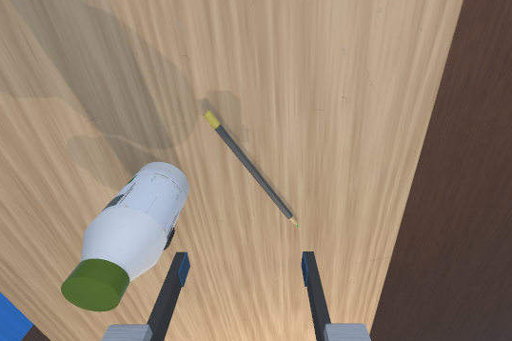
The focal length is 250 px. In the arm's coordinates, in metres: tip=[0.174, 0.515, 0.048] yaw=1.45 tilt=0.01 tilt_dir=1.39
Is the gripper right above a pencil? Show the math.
Pencil: at (247, 164)
Going straight down, the gripper lands at: (250, 172)
Offset right in the picture ≈ -0.002 m
Offset up in the picture ≈ 0.008 m
Picture right, in the arm's axes = (cos(yaw), sin(yaw)) = (cos(1.45), sin(1.45)) = (0.121, 0.993)
Picture up, in the arm's axes = (-sin(yaw), cos(yaw)) = (-0.993, 0.121)
Move = offset right * picture right + offset up * picture up = -0.002 * (0.121, 0.993) + 0.008 * (-0.993, 0.121) = (-0.008, -0.001) m
Goal = tip + move = (0.174, 0.515) + (-0.008, -0.001) = (0.166, 0.514) m
Distance to move = sqrt((-0.008)^2 + (-0.001)^2) = 0.008 m
Lined up (within 0.02 m)? 0.008 < 0.02, so yes
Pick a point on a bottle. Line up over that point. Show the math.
Bottle: at (127, 237)
Going straight down, the gripper lands at: (250, 172)
Offset right in the picture ≈ -0.074 m
Offset up in the picture ≈ 0.000 m
Picture right, in the arm's axes = (cos(yaw), sin(yaw)) = (cos(1.45), sin(1.45)) = (0.121, 0.993)
Picture up, in the arm's axes = (-sin(yaw), cos(yaw)) = (-0.993, 0.121)
Move = offset right * picture right + offset up * picture up = -0.074 * (0.121, 0.993) + 0.000 * (-0.993, 0.121) = (-0.009, -0.073) m
Goal = tip + move = (0.174, 0.515) + (-0.009, -0.073) = (0.165, 0.442) m
Distance to move = sqrt((-0.009)^2 + (-0.073)^2) = 0.074 m
Lined up before moving (within 0.02 m)? 0.074 >= 0.02, so no
